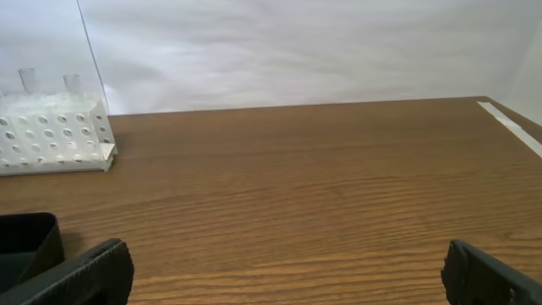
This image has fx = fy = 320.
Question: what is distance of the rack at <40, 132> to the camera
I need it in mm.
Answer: About 417 millimeters.

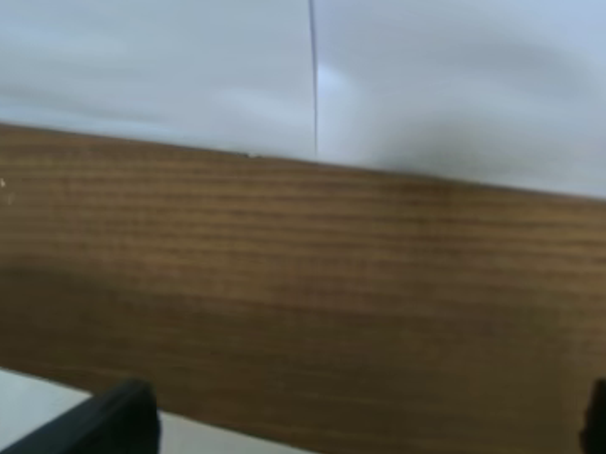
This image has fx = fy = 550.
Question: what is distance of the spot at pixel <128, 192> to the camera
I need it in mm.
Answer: About 284 millimeters.

